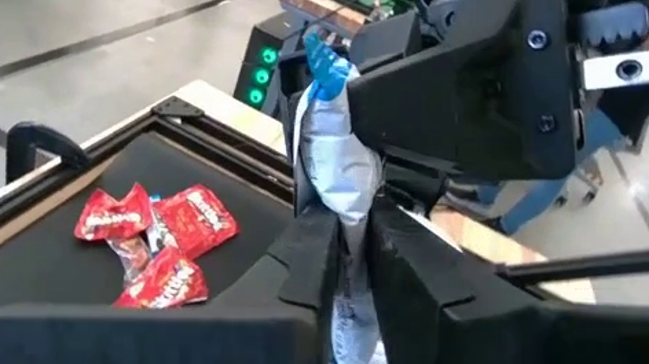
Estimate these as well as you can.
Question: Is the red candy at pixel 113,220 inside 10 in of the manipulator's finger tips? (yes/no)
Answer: no

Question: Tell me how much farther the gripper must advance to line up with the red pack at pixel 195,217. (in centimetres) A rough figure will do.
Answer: 37 cm

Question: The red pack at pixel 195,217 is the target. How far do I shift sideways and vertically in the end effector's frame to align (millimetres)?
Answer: left 151 mm, down 206 mm

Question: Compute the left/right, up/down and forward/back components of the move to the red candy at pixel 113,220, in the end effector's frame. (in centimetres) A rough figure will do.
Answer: left 23 cm, down 19 cm, forward 33 cm

